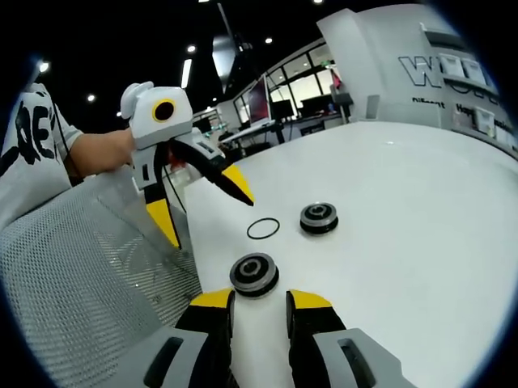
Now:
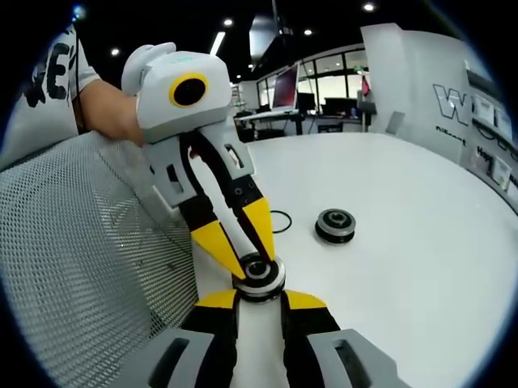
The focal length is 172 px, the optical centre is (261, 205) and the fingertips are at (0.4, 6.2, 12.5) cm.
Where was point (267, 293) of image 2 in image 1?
[260, 287]
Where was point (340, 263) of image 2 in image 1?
[327, 251]
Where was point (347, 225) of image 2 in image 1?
[328, 214]
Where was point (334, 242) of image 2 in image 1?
[319, 233]
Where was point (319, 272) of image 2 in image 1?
[309, 263]
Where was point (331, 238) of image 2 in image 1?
[316, 229]
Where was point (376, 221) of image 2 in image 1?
[359, 205]
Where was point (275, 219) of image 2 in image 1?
[265, 226]
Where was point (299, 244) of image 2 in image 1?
[287, 242]
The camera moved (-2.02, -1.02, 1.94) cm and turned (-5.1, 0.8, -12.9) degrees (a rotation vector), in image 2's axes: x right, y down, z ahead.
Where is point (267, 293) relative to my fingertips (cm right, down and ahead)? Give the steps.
Match in image 1: (260, 287)
Lens distortion: too large to triangulate
Depth by eye ≈ 11.2 cm
Right of the camera ≈ 0.5 cm
Down from the camera ≈ 6.3 cm
Offset = (right, down, depth) - fingertips = (0.5, 6.3, 11.2) - (0.4, 6.2, 12.5) = (0.1, 0.1, -1.3) cm
Would closing now pinch that exact spot? yes
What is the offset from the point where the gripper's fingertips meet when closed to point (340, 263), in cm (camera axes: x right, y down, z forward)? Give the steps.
Match in image 1: (327, 251)
Lens distortion: too large to triangulate
Depth by eye ≈ 14.3 cm
Right of the camera ≈ 7.5 cm
Down from the camera ≈ 5.4 cm
Offset = (right, down, depth) - fingertips = (7.5, 5.4, 14.3) - (0.4, 6.2, 12.5) = (7.1, -0.8, 1.8) cm
Would closing now pinch that exact spot? no
